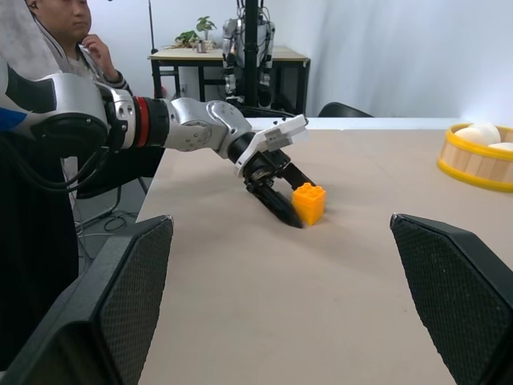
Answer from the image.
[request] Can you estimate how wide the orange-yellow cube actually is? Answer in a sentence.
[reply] The width across the orange-yellow cube works out to 4 centimetres.
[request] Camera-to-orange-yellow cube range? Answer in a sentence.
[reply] Measured from the camera, the orange-yellow cube is 37 centimetres away.
